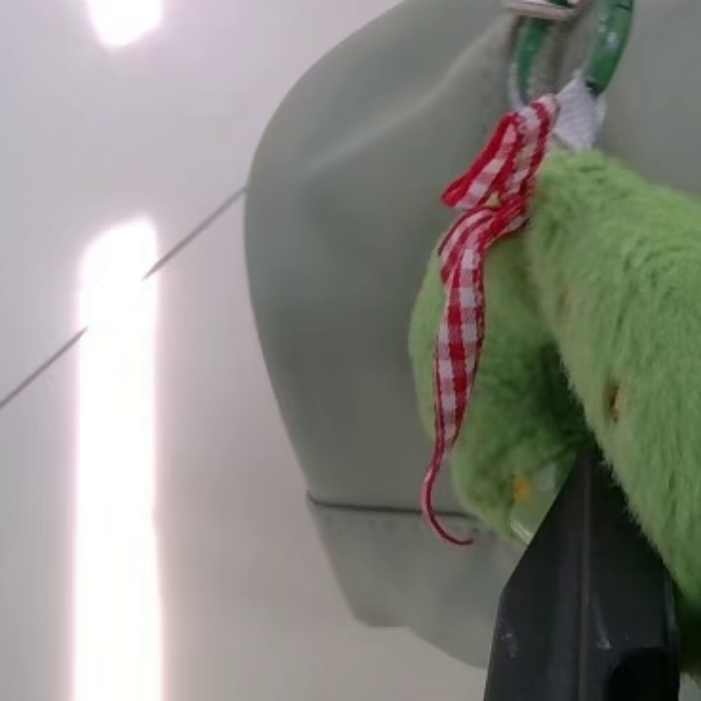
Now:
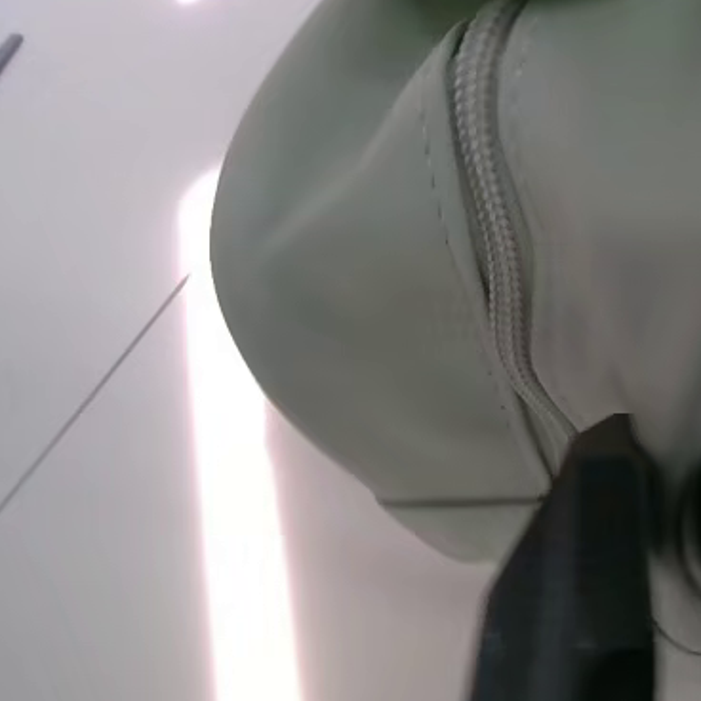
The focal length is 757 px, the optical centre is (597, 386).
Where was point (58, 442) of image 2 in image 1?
out of view
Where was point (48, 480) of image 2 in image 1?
out of view
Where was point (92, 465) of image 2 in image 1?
out of view
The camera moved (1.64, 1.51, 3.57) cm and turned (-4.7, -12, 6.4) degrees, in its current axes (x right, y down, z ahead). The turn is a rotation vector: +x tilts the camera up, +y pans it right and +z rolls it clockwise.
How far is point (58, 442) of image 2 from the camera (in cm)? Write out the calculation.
In image 1: out of view, so can't triangulate
Estimated depth ≈ 26.2 cm
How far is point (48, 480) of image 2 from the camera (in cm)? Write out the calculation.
In image 1: out of view, so can't triangulate
Estimated depth ≈ 25.5 cm
